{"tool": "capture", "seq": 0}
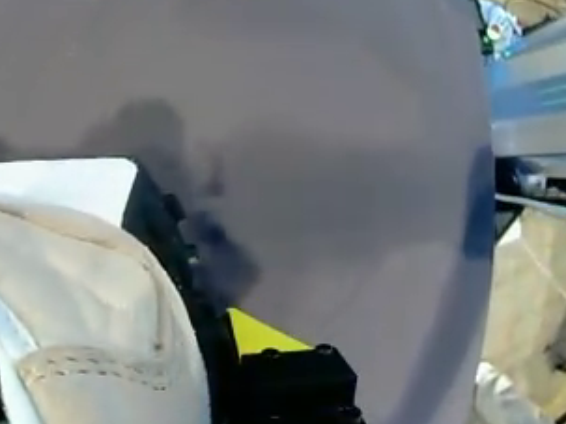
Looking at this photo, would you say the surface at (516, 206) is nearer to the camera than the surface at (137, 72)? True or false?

false

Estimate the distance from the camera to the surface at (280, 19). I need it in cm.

39.9 centimetres

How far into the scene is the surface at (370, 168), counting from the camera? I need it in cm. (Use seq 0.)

44.9 centimetres

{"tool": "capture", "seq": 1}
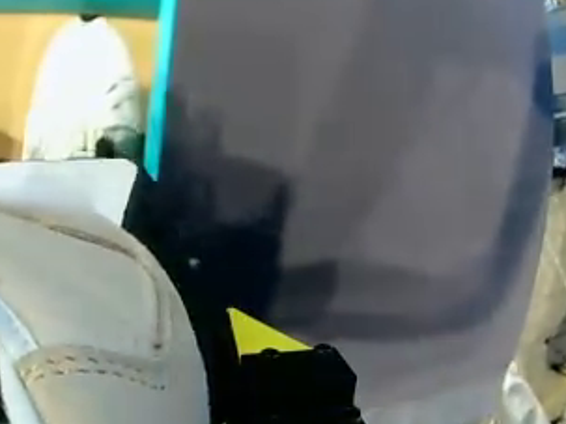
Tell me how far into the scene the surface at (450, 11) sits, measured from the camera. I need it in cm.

47.6 centimetres

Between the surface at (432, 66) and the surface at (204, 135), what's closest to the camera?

the surface at (204, 135)

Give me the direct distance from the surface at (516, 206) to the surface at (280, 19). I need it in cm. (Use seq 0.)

103.2 centimetres

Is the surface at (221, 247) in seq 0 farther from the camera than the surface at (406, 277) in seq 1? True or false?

false

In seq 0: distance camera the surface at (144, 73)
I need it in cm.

35.9 centimetres

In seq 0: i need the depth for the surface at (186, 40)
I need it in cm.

36.8 centimetres

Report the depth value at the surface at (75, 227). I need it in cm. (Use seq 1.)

7.9 centimetres

